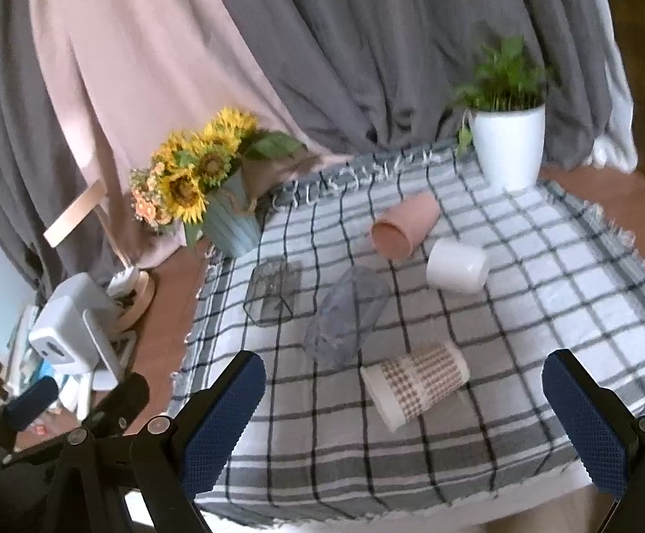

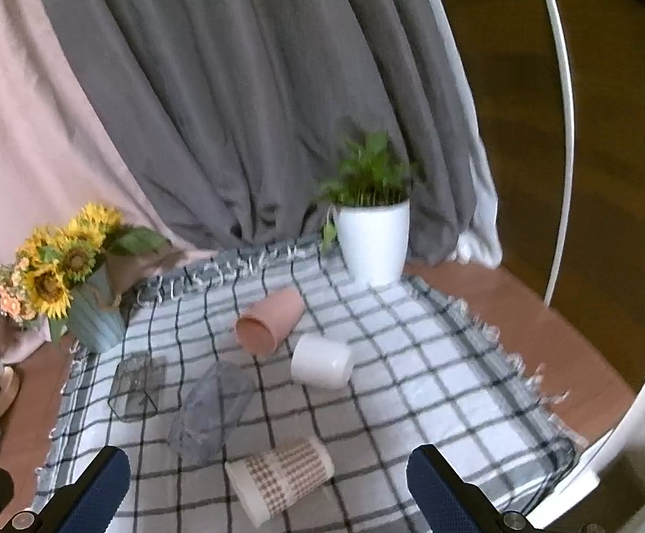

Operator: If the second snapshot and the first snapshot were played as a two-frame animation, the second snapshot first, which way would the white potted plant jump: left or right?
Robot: Right
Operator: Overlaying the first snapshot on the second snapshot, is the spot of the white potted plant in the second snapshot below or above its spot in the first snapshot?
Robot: Below
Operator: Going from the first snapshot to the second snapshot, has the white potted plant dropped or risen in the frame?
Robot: Dropped
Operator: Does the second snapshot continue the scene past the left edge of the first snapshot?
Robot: No
